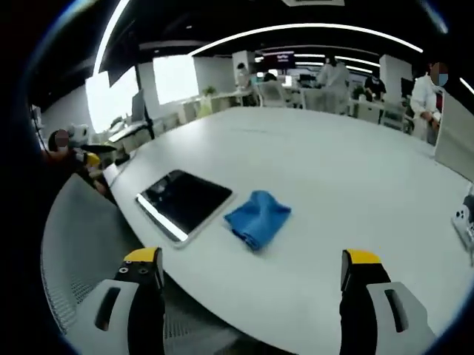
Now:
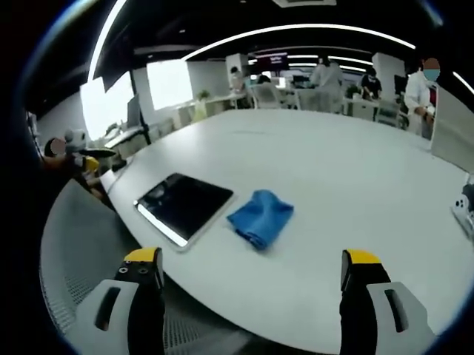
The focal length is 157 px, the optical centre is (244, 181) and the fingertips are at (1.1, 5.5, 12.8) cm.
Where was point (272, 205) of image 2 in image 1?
[269, 206]
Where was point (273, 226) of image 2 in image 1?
[269, 228]
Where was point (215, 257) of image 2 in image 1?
[211, 254]
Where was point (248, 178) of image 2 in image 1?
[249, 176]
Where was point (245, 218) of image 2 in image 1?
[242, 218]
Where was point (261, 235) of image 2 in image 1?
[255, 236]
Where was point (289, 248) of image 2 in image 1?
[285, 249]
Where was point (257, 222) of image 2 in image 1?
[253, 222]
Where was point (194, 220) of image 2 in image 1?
[193, 216]
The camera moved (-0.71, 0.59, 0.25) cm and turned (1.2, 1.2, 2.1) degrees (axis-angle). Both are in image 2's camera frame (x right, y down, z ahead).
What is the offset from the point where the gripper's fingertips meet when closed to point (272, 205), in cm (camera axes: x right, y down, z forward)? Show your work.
Match in image 1: (269, 206)
Lens distortion: small
Corrected for the turn = (269, 206) rotated by (-1.2, -1.2, -2.1) degrees = (267, 208)
Parallax in x = 267 − 272 = -5 px, too small to triangulate
Depth ≈ 25.5 cm
Right of the camera = (x − centre x) × depth / focal length = (272 − 244) × 25.5 / 157 = 4.5 cm
Down from the camera = (y − centre y) × depth / focal length = (205 − 181) × 25.5 / 157 = 3.9 cm
From the fingertips = (right, down, depth) − fingertips = (4.5, 3.9, 25.5) − (1.1, 5.5, 12.8) = (3.4, -1.6, 12.7) cm
Between the fingers? no
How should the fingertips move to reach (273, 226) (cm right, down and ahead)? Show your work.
Match in image 1: (269, 228)
Lens distortion: small
Corrected for the turn = (269, 228) rotated by (-1.2, -1.2, -2.1) degrees = (268, 231)
Parallax in x = 268 − 273 = -5 px, too small to triangulate
Depth ≈ 21.9 cm
Right of the camera ≈ 4.3 cm
Down from the camera ≈ 6.6 cm
From the fingertips = (right, down, depth) − fingertips = (4.3, 6.6, 21.9) − (1.1, 5.5, 12.8) = (3.2, 1.1, 9.1) cm
Between the fingers? no
